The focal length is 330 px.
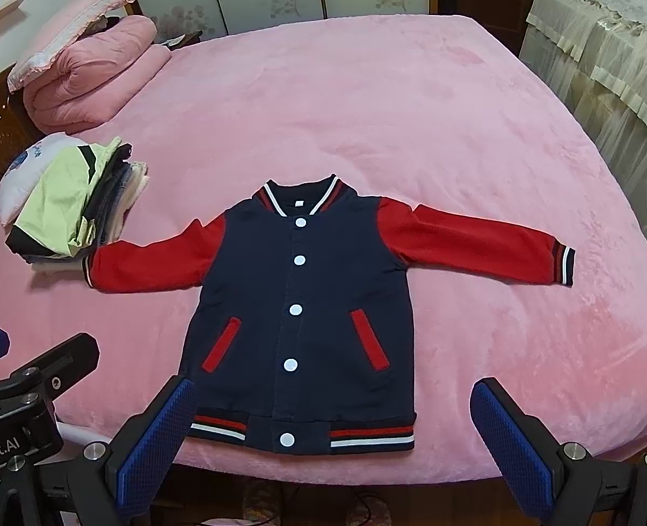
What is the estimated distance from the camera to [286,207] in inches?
23.71

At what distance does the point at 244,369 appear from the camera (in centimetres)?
41.6

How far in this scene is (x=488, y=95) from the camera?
80.0 centimetres

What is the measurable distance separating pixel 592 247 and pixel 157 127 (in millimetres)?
1241

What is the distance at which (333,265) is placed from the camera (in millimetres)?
507

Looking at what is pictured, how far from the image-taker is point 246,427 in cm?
37.5

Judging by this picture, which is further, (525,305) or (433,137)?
(433,137)

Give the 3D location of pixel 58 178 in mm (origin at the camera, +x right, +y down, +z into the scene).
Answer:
(-651, -224, 604)

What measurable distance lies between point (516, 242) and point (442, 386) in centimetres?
27.7

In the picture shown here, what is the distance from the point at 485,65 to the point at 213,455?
134.3cm

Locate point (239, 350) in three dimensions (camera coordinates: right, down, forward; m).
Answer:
(-0.117, 0.119, 0.437)

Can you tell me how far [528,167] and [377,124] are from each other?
367mm

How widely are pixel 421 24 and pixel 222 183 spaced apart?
1315 mm

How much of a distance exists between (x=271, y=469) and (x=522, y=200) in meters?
0.63

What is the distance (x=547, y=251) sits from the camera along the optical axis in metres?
0.47

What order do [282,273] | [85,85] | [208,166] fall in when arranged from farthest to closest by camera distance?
[85,85], [208,166], [282,273]

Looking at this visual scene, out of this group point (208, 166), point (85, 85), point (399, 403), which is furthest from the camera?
point (85, 85)

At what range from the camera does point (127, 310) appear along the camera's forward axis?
543 mm

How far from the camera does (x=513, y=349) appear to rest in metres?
0.39

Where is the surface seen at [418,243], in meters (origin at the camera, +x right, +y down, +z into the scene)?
(0.150, -0.032, 0.511)

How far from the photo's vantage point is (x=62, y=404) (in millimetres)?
454

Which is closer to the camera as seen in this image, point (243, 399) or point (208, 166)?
point (243, 399)
